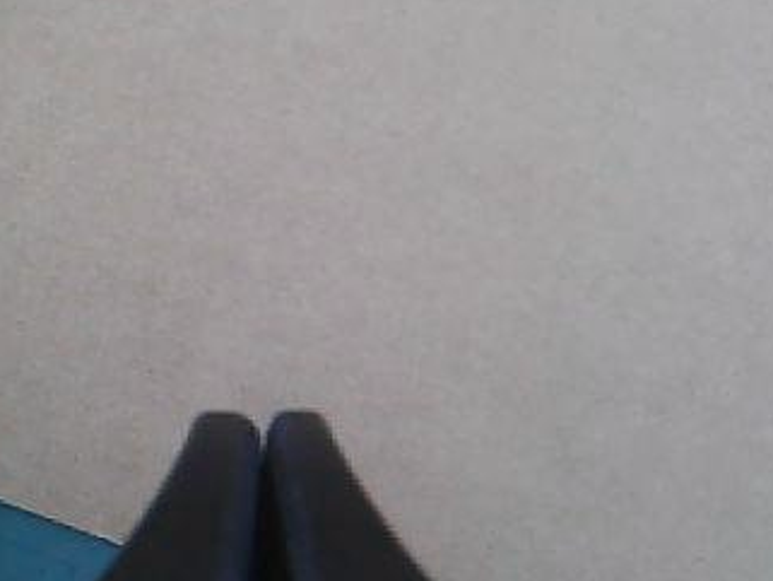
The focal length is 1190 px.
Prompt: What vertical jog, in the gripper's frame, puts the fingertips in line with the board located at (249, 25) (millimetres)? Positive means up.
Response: 22

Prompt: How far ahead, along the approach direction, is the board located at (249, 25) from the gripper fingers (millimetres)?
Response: 120

